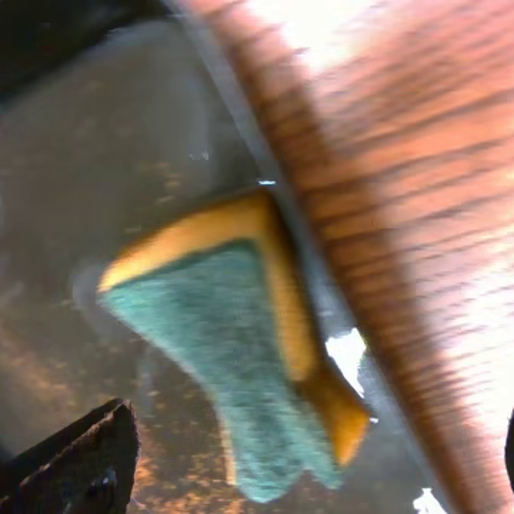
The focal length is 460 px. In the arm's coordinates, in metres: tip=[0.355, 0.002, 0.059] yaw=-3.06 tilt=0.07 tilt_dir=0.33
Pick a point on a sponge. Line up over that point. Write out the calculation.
Sponge: pixel (230, 343)
Where the gripper would land: (333, 276)
Offset right in the picture ≈ -0.028 m
Offset up in the picture ≈ -0.007 m
Picture right, in the arm's axes = (cos(yaw), sin(yaw)) = (cos(-3.06), sin(-3.06)) = (-0.997, -0.082)
Picture up, in the arm's axes = (-sin(yaw), cos(yaw)) = (0.082, -0.997)
Move = offset right · picture right + offset up · picture up = -0.028 · (-0.997, -0.082) + (-0.007) · (0.082, -0.997) = (0.027, 0.009) m
New position = tip + move = (0.355, 0.002) + (0.027, 0.009) = (0.382, 0.011) m
Length of the move = √(0.027² + 0.009²) = 0.028 m
Lined up before the move (within 0.02 m)? 0.028 ≥ 0.02, so no
